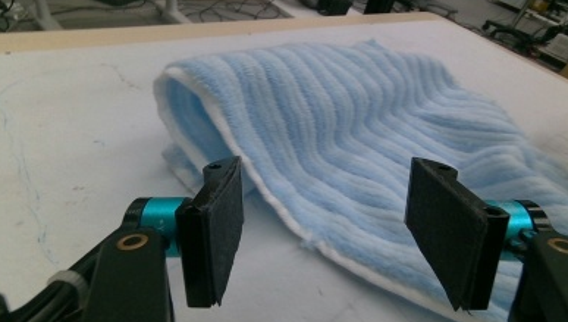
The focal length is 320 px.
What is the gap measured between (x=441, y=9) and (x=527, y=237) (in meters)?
3.675

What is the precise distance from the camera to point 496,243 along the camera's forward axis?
0.067 metres

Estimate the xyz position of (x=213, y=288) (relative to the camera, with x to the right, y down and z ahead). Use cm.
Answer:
(-1.6, 2.9, 7.1)

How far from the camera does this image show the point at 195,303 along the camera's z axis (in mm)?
71

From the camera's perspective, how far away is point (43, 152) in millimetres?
174

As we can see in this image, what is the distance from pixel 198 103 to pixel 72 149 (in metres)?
0.079

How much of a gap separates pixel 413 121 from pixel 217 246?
8.72 inches

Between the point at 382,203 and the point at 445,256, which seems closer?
the point at 445,256

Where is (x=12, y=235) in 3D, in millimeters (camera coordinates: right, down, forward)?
(-116, 32, 139)

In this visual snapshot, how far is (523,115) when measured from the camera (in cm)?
33.0

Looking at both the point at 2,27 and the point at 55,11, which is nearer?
the point at 2,27

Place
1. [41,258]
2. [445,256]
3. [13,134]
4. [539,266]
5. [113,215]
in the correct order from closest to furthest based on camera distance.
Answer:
1. [539,266]
2. [445,256]
3. [41,258]
4. [113,215]
5. [13,134]

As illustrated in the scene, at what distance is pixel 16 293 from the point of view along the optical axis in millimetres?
123

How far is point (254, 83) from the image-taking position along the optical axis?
0.169 m

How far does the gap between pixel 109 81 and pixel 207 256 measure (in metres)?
0.210

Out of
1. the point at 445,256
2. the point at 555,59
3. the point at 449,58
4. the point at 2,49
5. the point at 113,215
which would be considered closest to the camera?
the point at 445,256

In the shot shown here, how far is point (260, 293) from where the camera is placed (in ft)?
0.459

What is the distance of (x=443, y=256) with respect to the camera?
8.0 centimetres

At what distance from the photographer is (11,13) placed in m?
1.500

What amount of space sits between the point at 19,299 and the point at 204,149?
9.4 centimetres

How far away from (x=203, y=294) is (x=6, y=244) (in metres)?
0.118

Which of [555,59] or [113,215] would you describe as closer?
[113,215]

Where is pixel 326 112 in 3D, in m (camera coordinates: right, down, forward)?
(0.026, -0.029, 0.194)
